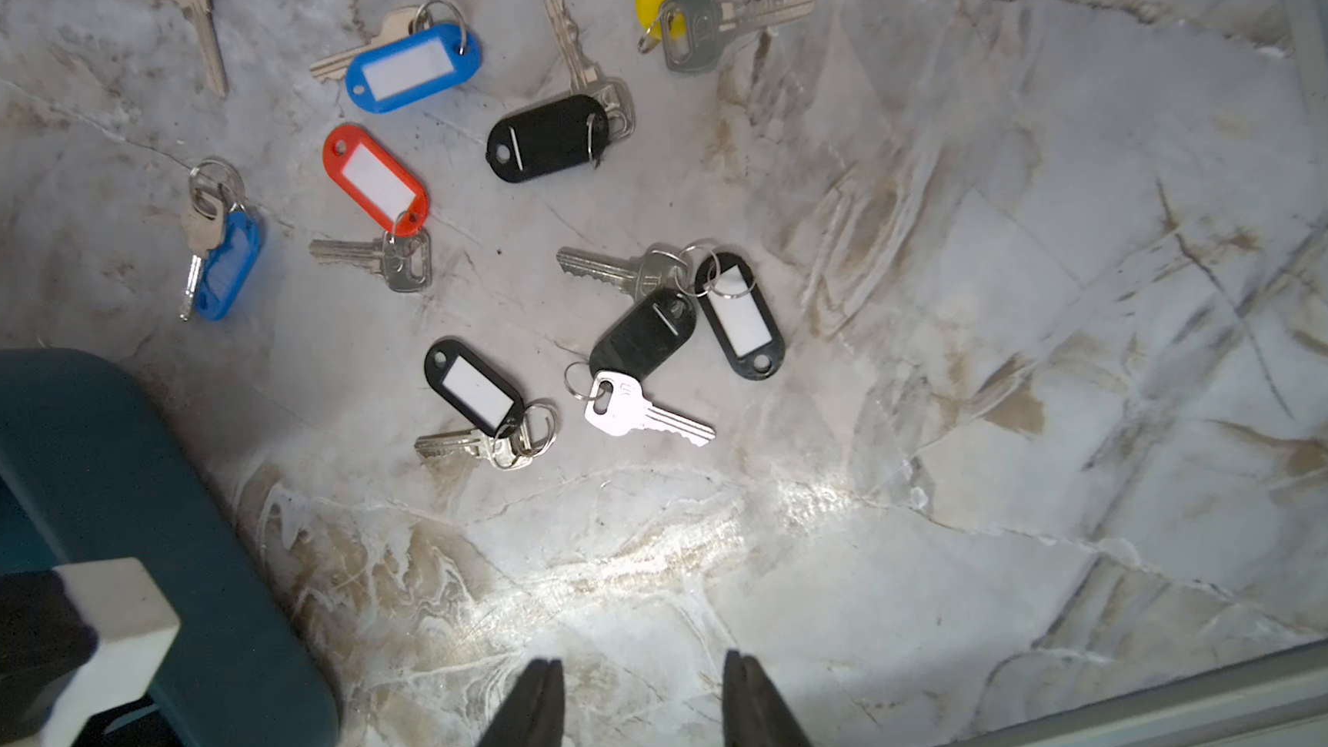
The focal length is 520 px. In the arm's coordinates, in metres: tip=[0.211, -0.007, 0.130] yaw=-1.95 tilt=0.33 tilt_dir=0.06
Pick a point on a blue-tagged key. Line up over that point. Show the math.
Blue-tagged key: pixel (432, 59)
Going straight down, the gripper lands at: (690, 472)
Gap right in the picture: about -0.095 m
Gap up in the picture: about 0.144 m
Picture right, in the arm's axes = (cos(yaw), sin(yaw)) = (cos(-1.95), sin(-1.95)) = (-0.370, -0.929)
Picture up, in the arm's axes = (-sin(yaw), cos(yaw)) = (0.929, -0.370)
Move = gap right * picture right + gap up * picture up = -0.095 * (-0.370, -0.929) + 0.144 * (0.929, -0.370) = (0.169, 0.035) m
Target = tip + move = (0.211, -0.007) + (0.169, 0.035) = (0.380, 0.028) m
Length of the move = sqrt(0.169^2 + 0.035^2) = 0.173 m
Lined up before the move (within 0.02 m)? 0.173 >= 0.02, so no
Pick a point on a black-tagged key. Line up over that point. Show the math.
Black-tagged key: pixel (468, 383)
Going straight down, the gripper lands at: (690, 472)
Gap right in the picture: about -0.092 m
Gap up in the picture: about 0.032 m
Picture right, in the arm's axes = (cos(yaw), sin(yaw)) = (cos(-1.95), sin(-1.95)) = (-0.370, -0.929)
Picture up, in the arm's axes = (-sin(yaw), cos(yaw)) = (0.929, -0.370)
Move = gap right * picture right + gap up * picture up = -0.092 * (-0.370, -0.929) + 0.032 * (0.929, -0.370) = (0.064, 0.074) m
Target = tip + move = (0.211, -0.007) + (0.064, 0.074) = (0.275, 0.067) m
Length of the move = sqrt(0.064^2 + 0.074^2) = 0.098 m
Lined up before the move (within 0.02 m)? 0.098 >= 0.02, so no
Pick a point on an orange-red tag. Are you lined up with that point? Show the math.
Orange-red tag: pixel (360, 165)
Going straight down, the gripper lands at: (690, 472)
Gap right in the picture: about -0.131 m
Gap up in the picture: about 0.113 m
Picture right, in the arm's axes = (cos(yaw), sin(yaw)) = (cos(-1.95), sin(-1.95)) = (-0.370, -0.929)
Picture up, in the arm's axes = (-sin(yaw), cos(yaw)) = (0.929, -0.370)
Move = gap right * picture right + gap up * picture up = -0.131 * (-0.370, -0.929) + 0.113 * (0.929, -0.370) = (0.153, 0.080) m
Target = tip + move = (0.211, -0.007) + (0.153, 0.080) = (0.364, 0.073) m
Length of the move = sqrt(0.153^2 + 0.080^2) = 0.173 m
Lined up (within 0.02 m)? 0.173 >= 0.02, so no
